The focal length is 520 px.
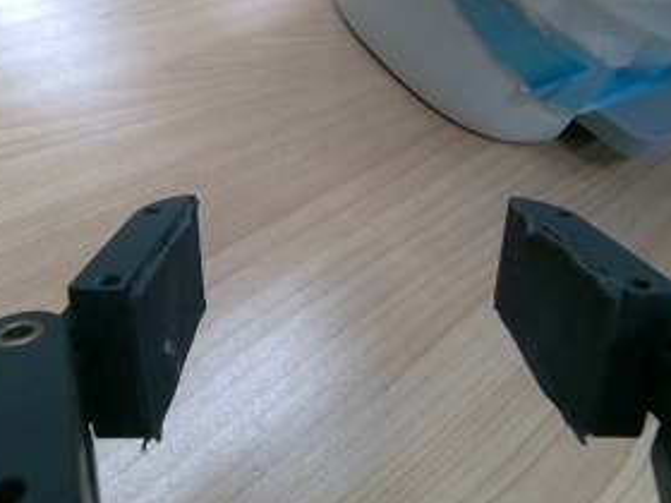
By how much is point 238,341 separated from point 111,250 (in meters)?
0.10

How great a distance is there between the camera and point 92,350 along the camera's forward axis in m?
0.07

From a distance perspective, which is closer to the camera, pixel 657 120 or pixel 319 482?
pixel 319 482

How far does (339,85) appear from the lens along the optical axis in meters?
0.26

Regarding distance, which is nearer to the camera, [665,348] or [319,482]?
[665,348]

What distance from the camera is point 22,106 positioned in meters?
0.22

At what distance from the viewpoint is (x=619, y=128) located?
227mm

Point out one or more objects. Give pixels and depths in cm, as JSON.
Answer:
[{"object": "foot pedal", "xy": [650, 108], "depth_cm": 23.5}]

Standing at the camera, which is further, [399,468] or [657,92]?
[657,92]

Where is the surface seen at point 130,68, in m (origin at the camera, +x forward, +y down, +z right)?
(0.244, -0.088, -0.098)

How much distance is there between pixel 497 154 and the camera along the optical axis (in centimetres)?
24.8

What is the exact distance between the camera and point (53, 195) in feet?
0.65

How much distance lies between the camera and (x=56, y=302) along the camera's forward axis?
17.2cm

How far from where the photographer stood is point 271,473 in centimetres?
15.3

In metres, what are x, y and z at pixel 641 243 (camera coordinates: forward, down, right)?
(0.229, -0.004, 0.133)

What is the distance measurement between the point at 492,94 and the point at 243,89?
115mm

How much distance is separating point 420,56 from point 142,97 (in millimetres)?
132

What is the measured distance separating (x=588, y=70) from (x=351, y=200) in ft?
0.35
